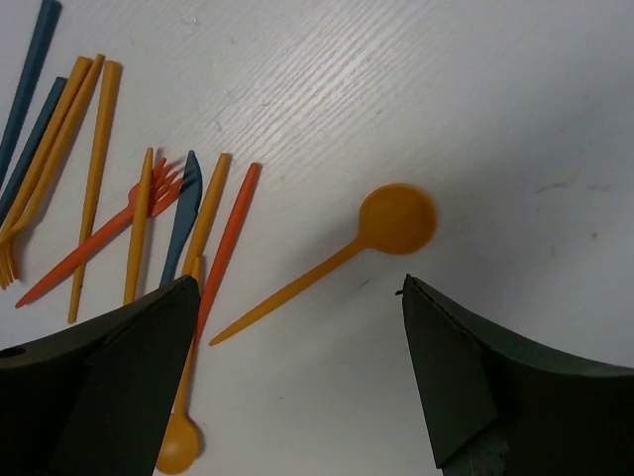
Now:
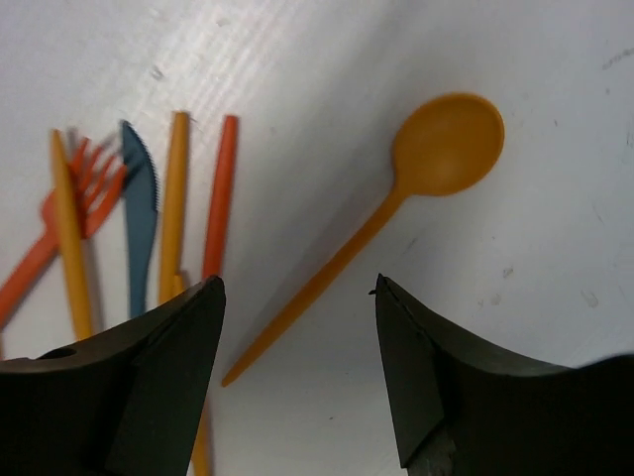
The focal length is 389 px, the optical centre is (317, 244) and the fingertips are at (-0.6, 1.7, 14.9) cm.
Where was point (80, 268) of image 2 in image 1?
[141, 235]
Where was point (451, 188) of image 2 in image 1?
[397, 251]
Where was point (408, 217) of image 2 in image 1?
[364, 263]
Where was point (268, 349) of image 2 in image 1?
[248, 328]
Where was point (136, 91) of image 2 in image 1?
[203, 135]
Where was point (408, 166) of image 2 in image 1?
[367, 226]
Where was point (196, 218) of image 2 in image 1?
[220, 223]
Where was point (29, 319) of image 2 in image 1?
[103, 259]
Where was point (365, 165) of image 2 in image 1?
[339, 217]
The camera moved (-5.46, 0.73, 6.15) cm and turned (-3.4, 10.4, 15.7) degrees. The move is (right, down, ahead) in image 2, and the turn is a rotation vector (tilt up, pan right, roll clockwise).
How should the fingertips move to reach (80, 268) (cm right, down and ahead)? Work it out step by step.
Match in image 1: (141, 235)
Lens distortion: small
Corrected for the turn = (141, 235) rotated by (3.4, -10.4, -15.7) degrees = (50, 273)
Parallax in x = 50 − 80 = -30 px
Pixels from centre = 50 − 317 = -267 px
Depth = (focal length × move right − pixels from centre × move ahead) / parallax = (389 × (-5.46) − (-267) × 6.15) / (-30) = (-2123.94 − (-1642.05)) / (-30) = -481.89 / (-30) = 16.1 cm
Right of the camera = (x − centre x) × depth / focal length = (80 − 317) × 16.1 / 389 = -9.8 cm
Down from the camera = (y − centre y) × depth / focal length = (268 − 244) × 16.1 / 389 = 1.0 cm
Offset = (right, down, depth) − fingertips = (-9.8, 1.0, 16.1) − (-0.6, 1.7, 14.9) = (-9.2, -0.7, 1.2) cm
Would the fingertips close on that exact spot? no
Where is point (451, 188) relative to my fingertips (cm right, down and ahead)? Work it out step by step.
Match in image 1: (397, 251)
Lens distortion: small
Corrected for the turn = (397, 251) rotated by (3.4, -10.4, -15.7) degrees = (322, 216)
Parallax in x = 322 − 451 = -129 px
Pixels from centre = 322 − 317 = 5 px
Depth = (focal length × move right − pixels from centre × move ahead) / parallax = (389 × (-5.46) − 5 × 6.15) / (-129) = (-2123.94 − 30.75) / (-129) = -2154.69 / (-129) = 16.7 cm
Right of the camera = (x − centre x) × depth / focal length = (451 − 317) × 16.7 / 389 = 5.8 cm
Down from the camera = (y − centre y) × depth / focal length = (188 − 244) × 16.7 / 389 = -2.4 cm
Offset = (right, down, depth) − fingertips = (5.8, -2.4, 16.7) − (-0.6, 1.7, 14.9) = (6.4, -4.1, 1.8) cm
Would the fingertips close on that exact spot? no
